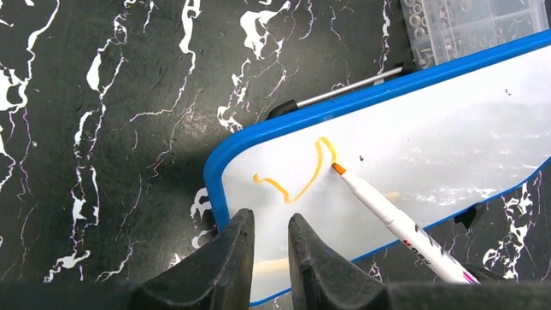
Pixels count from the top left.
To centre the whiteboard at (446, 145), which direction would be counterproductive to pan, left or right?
Left.
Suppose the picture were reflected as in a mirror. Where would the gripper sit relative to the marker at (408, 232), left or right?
Right.
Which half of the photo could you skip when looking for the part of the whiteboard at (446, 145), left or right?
Left.
